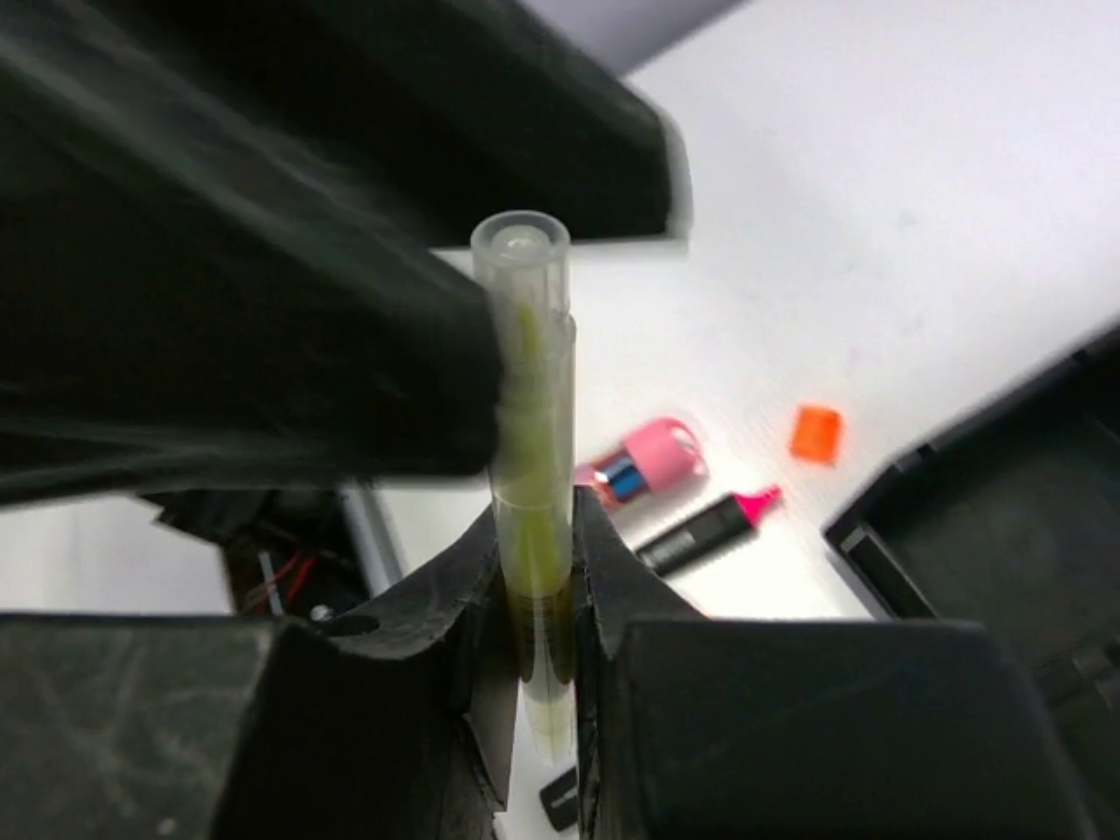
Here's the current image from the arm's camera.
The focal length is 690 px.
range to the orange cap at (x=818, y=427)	428 millimeters.
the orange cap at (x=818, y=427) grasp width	27 millimeters.
